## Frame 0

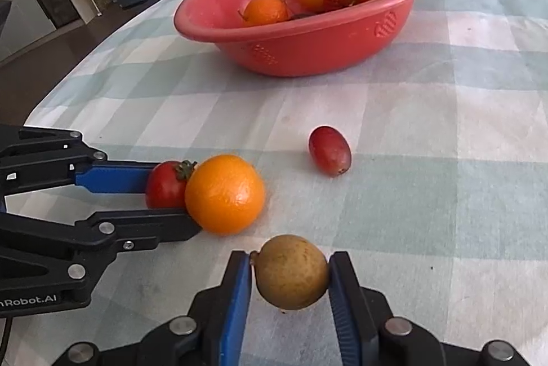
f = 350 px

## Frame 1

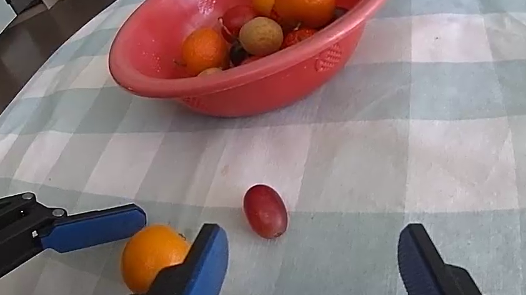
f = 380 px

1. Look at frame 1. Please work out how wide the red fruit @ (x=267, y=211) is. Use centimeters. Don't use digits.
two centimetres
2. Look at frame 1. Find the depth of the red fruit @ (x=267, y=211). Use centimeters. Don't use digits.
seventeen centimetres
